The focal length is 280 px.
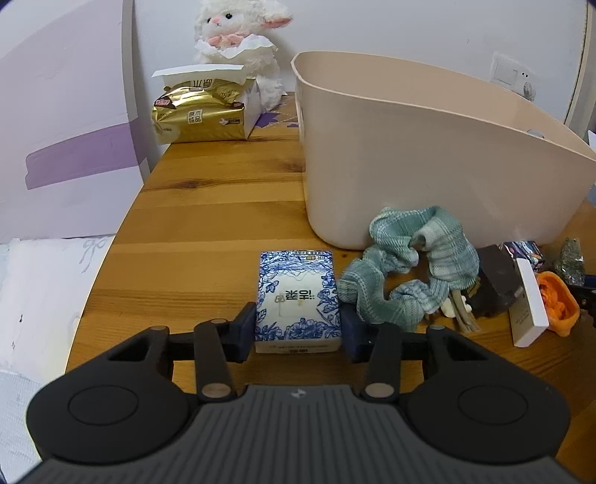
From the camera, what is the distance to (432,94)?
0.939ft

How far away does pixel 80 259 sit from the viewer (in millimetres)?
523

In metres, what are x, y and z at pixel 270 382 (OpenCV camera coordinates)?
(-0.017, 0.079, 0.145)

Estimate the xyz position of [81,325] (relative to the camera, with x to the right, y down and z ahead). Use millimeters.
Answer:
(-168, 63, 158)

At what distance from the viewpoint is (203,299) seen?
0.597 feet

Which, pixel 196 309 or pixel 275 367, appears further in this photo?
pixel 196 309

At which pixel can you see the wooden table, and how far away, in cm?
[209,209], 24.9 cm

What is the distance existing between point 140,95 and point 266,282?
57.5 centimetres

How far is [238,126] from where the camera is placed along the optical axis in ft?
1.091

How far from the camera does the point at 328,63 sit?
0.262m

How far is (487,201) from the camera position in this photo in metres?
0.158

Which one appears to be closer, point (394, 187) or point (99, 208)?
point (394, 187)

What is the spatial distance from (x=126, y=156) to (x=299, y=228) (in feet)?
1.480

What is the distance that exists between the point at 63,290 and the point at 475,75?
109.9 centimetres

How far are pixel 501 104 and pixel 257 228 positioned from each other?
36.0cm

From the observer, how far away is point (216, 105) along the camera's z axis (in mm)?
322

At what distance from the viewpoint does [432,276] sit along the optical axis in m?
0.158

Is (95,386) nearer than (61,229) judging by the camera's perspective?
Yes
